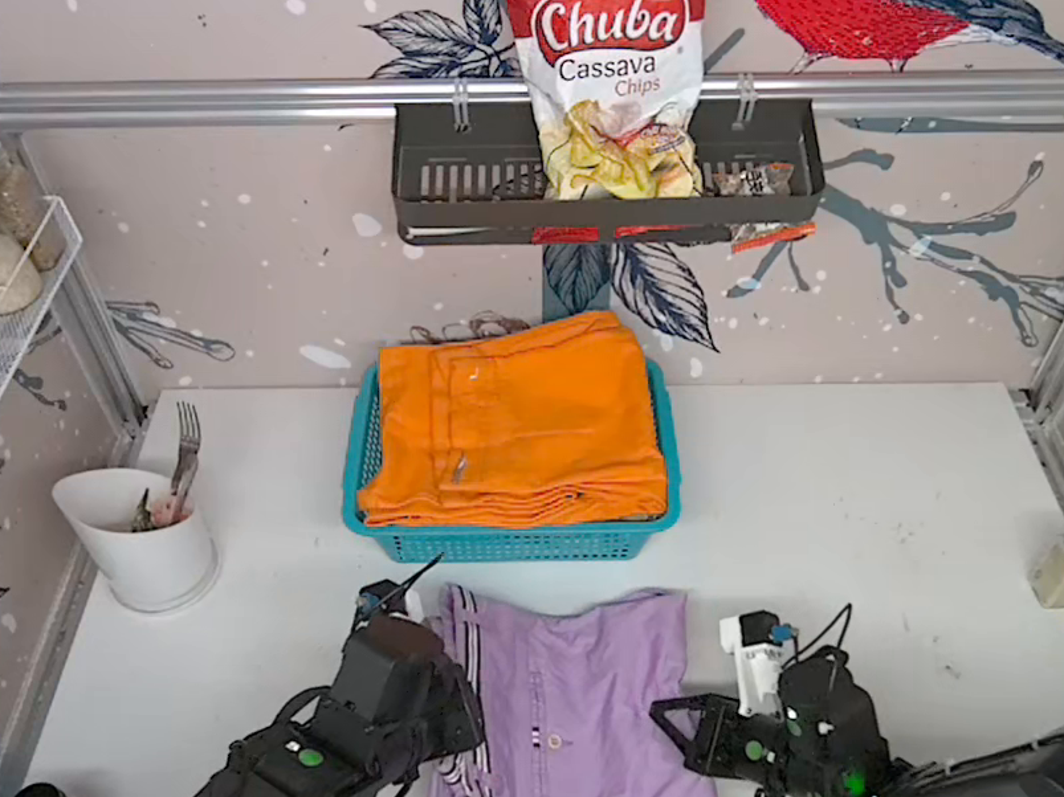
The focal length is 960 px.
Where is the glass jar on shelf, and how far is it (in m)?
(13, 192), 0.865 m
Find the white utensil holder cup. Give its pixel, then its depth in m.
(153, 547), 0.958 m
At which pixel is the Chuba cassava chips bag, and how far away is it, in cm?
(607, 21), 81.4 cm
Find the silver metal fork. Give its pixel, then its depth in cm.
(184, 466), 103.1 cm
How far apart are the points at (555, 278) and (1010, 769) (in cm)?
76.8
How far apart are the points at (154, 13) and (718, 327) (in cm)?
71.0
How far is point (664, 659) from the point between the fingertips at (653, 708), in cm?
4.8
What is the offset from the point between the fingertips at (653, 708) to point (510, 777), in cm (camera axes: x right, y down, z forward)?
-13.4, 5.0, -4.9
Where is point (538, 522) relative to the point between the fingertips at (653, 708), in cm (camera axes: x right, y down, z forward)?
-10.9, -17.4, 6.3
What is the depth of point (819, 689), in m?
0.735
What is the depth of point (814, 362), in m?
1.239
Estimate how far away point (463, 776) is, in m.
0.803
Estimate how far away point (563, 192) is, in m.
0.882
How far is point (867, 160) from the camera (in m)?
1.059
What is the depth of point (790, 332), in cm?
123.1
